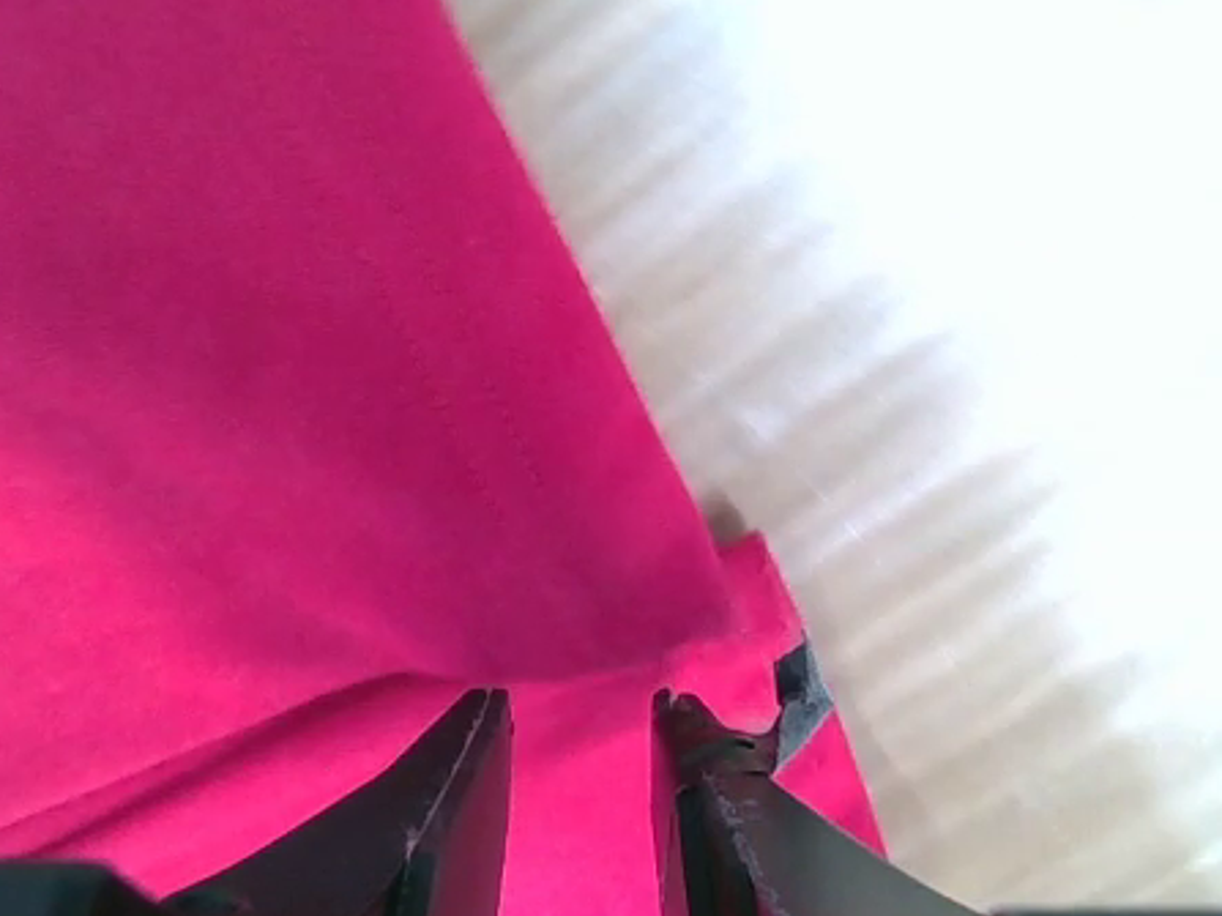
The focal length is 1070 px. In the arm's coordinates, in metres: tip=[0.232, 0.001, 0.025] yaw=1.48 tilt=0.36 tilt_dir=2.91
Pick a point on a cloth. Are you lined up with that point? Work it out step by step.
Cloth: at (184, 419)
Where the gripper would land: (573, 665)
Offset right in the picture ≈ -0.052 m
Offset up in the picture ≈ 0.039 m
Picture right, in the arm's axes = (cos(yaw), sin(yaw)) = (cos(1.48), sin(1.48)) = (0.091, 0.996)
Picture up, in the arm's axes = (-sin(yaw), cos(yaw)) = (-0.996, 0.091)
Move = offset right × picture right + offset up × picture up = -0.052 × (0.091, 0.996) + 0.039 × (-0.996, 0.091) = (-0.044, -0.048) m
New position = tip + move = (0.232, 0.001) + (-0.044, -0.048) = (0.188, -0.047) m
Length of the move = √((-0.044)² + (-0.048)²) = 0.065 m
Lined up (within 0.02 m)? 0.065 ≥ 0.02, so no
